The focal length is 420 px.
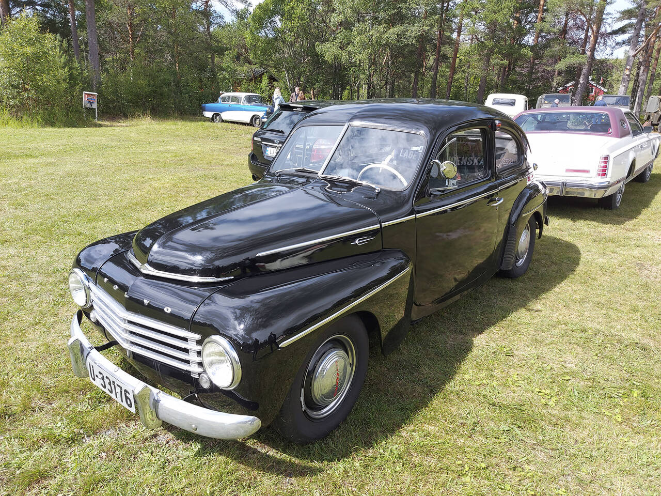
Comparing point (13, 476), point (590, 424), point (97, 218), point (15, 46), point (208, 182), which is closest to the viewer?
point (13, 476)

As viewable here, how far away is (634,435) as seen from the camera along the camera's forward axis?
268 centimetres

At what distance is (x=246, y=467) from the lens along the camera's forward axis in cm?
238

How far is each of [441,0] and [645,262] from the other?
30181mm

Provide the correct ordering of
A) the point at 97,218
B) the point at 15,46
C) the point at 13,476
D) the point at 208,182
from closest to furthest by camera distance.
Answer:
the point at 13,476, the point at 97,218, the point at 208,182, the point at 15,46

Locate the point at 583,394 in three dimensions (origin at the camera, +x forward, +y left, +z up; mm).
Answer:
(3035, -1814, -1052)

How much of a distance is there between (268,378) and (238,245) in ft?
2.57

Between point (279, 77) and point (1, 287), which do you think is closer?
point (1, 287)

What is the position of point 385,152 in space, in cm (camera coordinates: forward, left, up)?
(324, -42, 73)

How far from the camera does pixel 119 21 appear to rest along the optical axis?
31.2 metres

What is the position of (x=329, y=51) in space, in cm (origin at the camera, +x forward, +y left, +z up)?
(3073, 6, 1425)

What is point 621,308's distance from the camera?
4.28 m

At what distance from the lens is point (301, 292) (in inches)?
89.1

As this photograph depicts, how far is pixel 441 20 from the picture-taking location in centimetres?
2991

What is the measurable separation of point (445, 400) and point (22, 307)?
392cm

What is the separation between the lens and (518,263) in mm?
4914

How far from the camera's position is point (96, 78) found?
2105 centimetres

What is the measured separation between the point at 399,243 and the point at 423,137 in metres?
0.85

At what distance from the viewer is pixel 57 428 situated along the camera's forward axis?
260 centimetres

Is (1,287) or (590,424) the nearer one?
(590,424)

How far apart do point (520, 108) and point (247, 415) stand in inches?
747

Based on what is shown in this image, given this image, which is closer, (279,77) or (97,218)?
(97,218)

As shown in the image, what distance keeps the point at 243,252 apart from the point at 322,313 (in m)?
0.58
